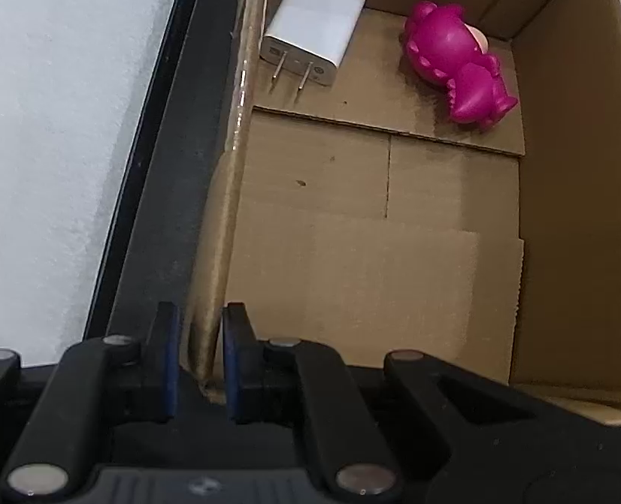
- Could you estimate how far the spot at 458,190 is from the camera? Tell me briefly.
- Depth: 26.2 cm.
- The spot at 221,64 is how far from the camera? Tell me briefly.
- Close to 25.4 cm.
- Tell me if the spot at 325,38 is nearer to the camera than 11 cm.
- No.
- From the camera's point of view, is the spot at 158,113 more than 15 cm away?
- Yes.
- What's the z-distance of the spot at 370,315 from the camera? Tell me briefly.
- 24.5 cm.
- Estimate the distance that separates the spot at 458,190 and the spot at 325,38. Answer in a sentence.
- They're about 9.4 cm apart.
